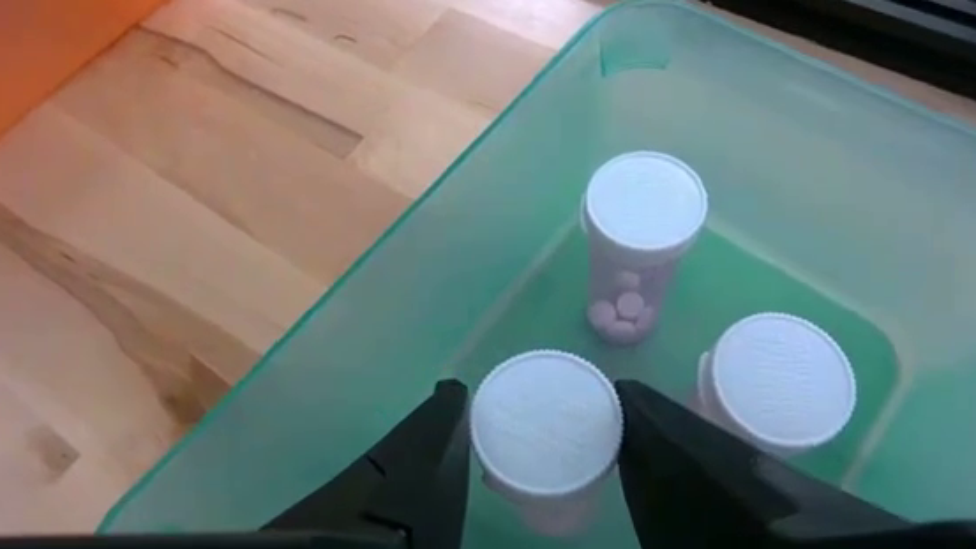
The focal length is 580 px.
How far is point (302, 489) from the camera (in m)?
0.167
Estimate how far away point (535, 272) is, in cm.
18.9
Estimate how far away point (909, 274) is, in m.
0.160
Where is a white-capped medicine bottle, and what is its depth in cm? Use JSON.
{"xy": [546, 424], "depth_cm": 9.6}
